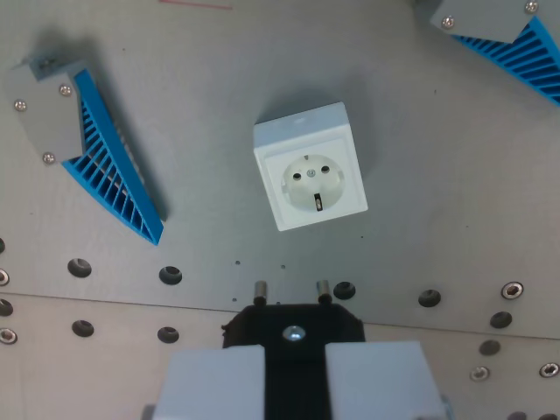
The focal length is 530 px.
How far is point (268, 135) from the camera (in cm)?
33.8
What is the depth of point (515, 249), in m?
0.413
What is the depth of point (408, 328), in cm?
44.8
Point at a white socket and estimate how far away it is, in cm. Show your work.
Location: (306, 157)
Edges: (296, 114), (322, 220)
Size in the image = √((322 − 296)² + (220 − 114)²) = 109 px
Physical size ≈ 7.3 cm
Depth = focal length × physical size / size in the image = 530 × 7.3 / 109 = 35.5 cm
